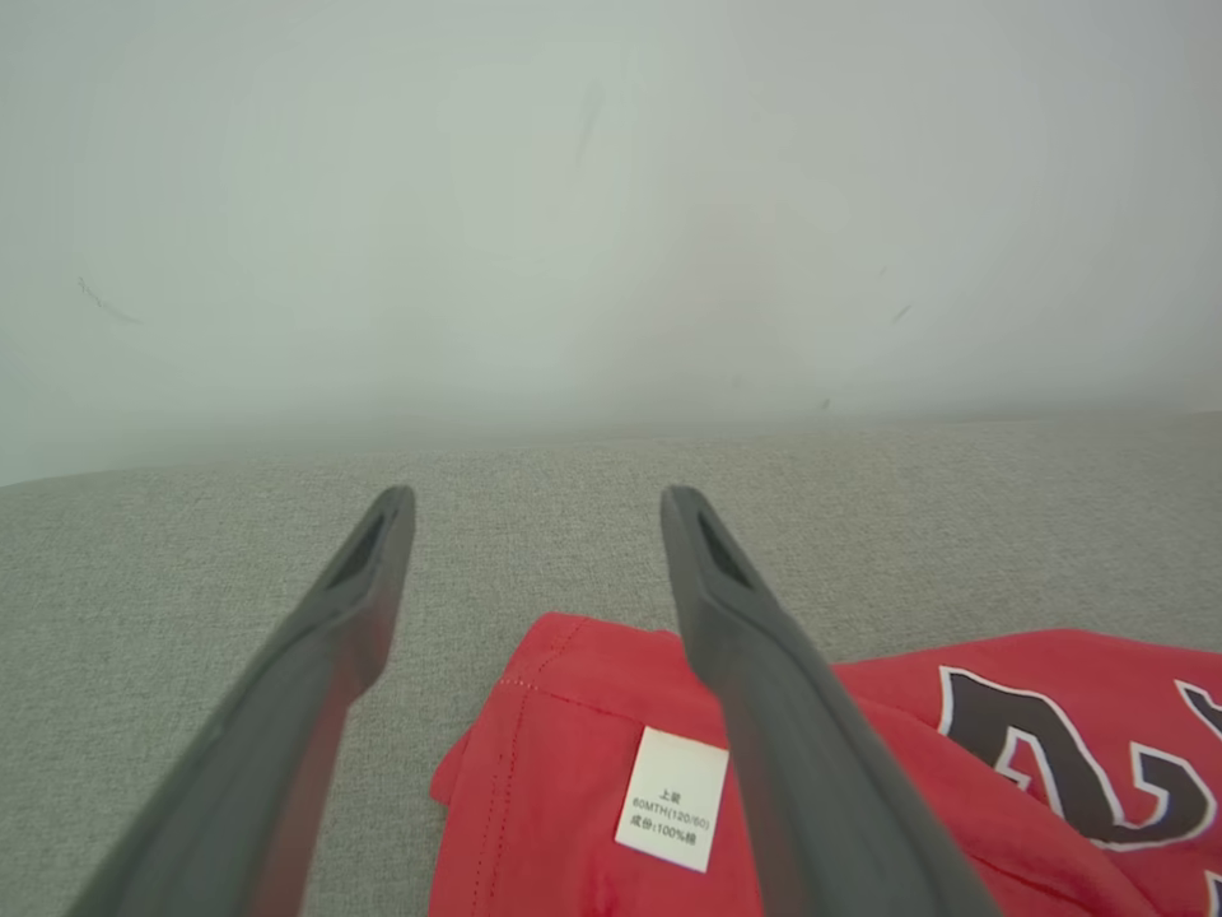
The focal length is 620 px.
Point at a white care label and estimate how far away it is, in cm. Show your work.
Location: (676, 785)
Edges: (659, 857), (690, 740)
Span in pixels = √((690 - 659)² + (857 - 740)²) = 121 px
Real span ≈ 3.4 cm
Depth = focal length · real span / span in pixels = 620 · 3.4 / 121 = 17.4 cm
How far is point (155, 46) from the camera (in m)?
0.30
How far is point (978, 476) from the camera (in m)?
0.30
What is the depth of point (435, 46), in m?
0.31
